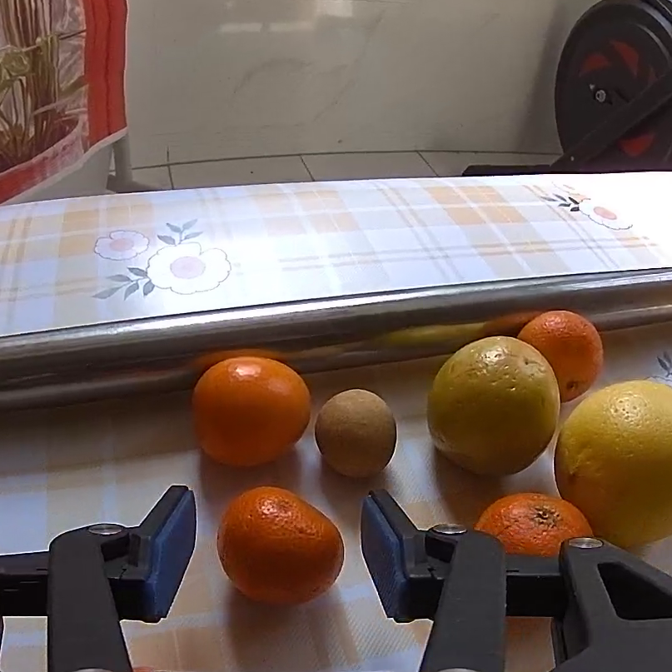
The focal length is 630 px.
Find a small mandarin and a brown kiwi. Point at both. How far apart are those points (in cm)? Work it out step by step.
Small mandarin: pixel (281, 545), depth ≈ 15.8 cm
Brown kiwi: pixel (355, 432), depth ≈ 19.8 cm
Offset in the image plane ≈ 3.5 cm
Depth offset = 19.8 - 15.8 = 4.0 cm
Distance = sqrt(offset in the image plane^2 + depth offset^2) = sqrt(3.5^2 + 4.0^2) = 5.3 cm
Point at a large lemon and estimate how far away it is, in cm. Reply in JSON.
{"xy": [637, 461], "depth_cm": 16.3}
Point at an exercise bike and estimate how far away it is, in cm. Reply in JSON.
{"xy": [662, 66], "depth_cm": 92.1}
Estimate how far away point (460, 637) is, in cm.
6.9
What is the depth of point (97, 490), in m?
0.198
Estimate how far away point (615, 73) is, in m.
1.048
